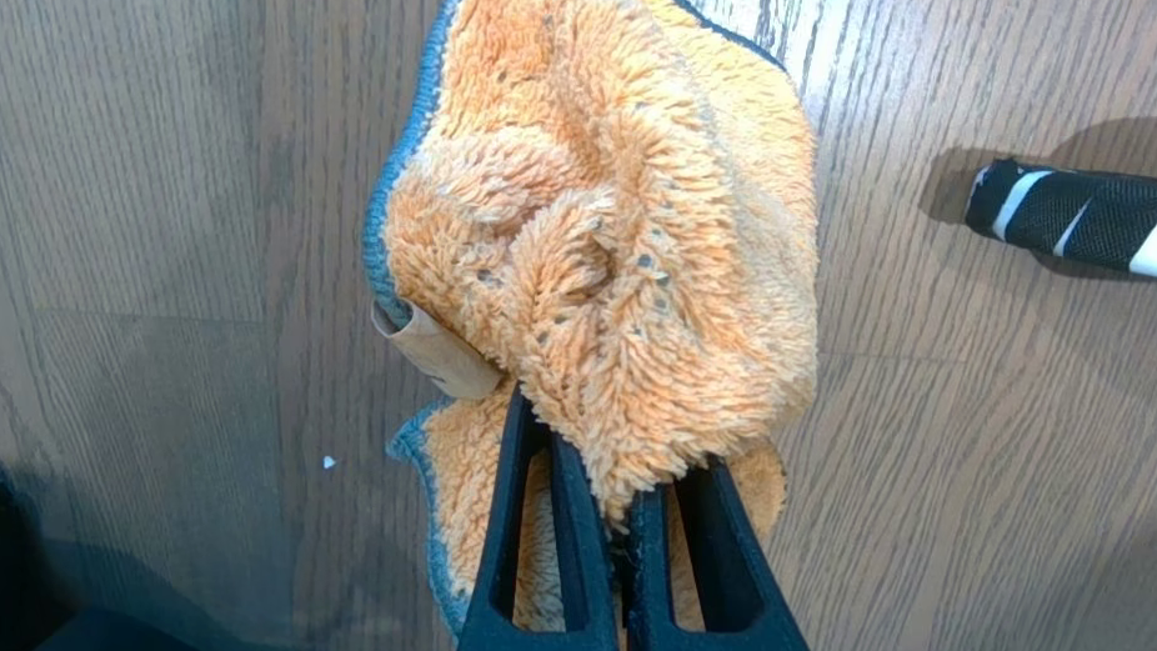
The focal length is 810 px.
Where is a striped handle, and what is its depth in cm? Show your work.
Location: (1078, 216)
Edges: (1083, 261), (1094, 172)
Size in the image = sqrt((1094 - 1083)^2 + (261 - 172)^2) = 90 px
Physical size: about 3.5 cm
Depth = focal length * physical size / size in the image = 810 * 3.5 / 90 = 31.5 cm
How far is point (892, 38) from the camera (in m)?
0.365
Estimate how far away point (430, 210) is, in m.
0.126
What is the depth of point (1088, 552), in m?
0.475
